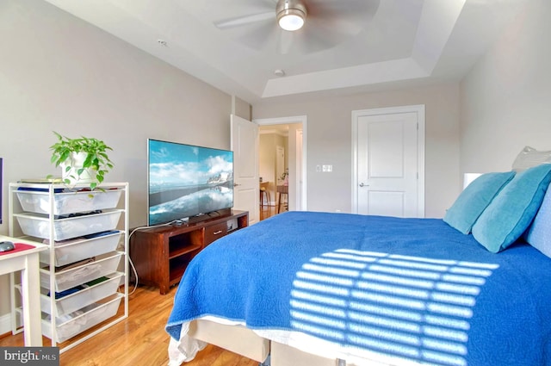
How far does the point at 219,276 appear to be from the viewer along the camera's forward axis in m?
1.17

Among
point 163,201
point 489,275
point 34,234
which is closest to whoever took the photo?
point 489,275

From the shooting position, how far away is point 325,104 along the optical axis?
13.4 feet

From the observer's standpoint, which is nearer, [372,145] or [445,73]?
[445,73]

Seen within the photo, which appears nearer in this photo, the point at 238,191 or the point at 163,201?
the point at 163,201

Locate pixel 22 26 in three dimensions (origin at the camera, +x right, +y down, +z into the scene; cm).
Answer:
(-172, -107, 173)

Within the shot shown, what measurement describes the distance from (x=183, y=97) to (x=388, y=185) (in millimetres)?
3059

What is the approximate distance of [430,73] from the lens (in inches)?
122

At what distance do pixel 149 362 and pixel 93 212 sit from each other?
101 cm

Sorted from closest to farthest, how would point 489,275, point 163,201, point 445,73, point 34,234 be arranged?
1. point 489,275
2. point 34,234
3. point 163,201
4. point 445,73

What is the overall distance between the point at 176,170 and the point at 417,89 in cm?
340

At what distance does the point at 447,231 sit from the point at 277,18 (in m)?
1.80

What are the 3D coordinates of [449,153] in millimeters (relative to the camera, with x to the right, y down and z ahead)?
(2392, -402, 3479)

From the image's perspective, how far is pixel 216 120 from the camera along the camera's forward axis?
145 inches

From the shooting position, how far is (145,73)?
2.60 meters

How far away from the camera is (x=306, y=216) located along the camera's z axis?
2.07 m

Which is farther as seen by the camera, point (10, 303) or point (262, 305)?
point (10, 303)

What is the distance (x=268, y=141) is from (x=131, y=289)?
6.14 meters

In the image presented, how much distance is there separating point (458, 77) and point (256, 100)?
2817 millimetres

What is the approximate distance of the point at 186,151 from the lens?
2621mm

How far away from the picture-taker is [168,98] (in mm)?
2881

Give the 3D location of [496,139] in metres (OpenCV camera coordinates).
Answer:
(2.00, -0.39, 2.29)

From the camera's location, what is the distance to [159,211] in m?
2.33
